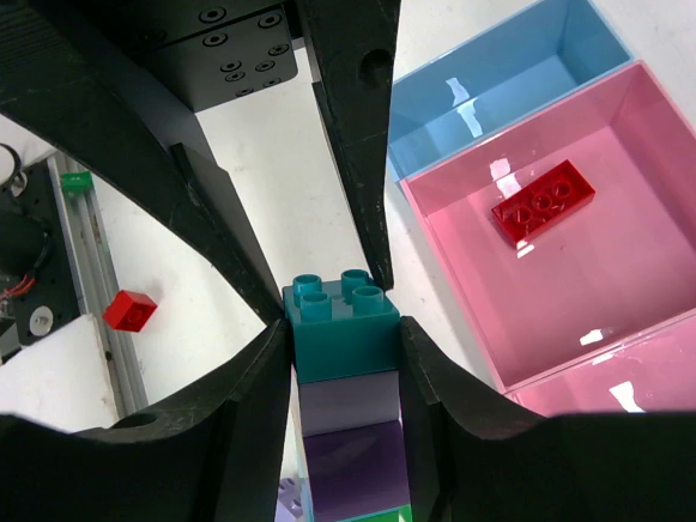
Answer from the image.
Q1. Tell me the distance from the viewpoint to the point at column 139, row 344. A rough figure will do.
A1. Its depth is about 44 cm.

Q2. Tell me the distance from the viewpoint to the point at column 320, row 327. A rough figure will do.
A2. Its depth is about 13 cm.

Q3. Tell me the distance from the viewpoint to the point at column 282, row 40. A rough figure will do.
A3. Its depth is about 13 cm.

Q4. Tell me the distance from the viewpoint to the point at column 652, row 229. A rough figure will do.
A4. Its depth is about 32 cm.

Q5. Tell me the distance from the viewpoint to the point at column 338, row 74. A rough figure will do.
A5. Its depth is about 10 cm.

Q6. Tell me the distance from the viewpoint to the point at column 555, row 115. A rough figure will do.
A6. Its depth is about 31 cm.

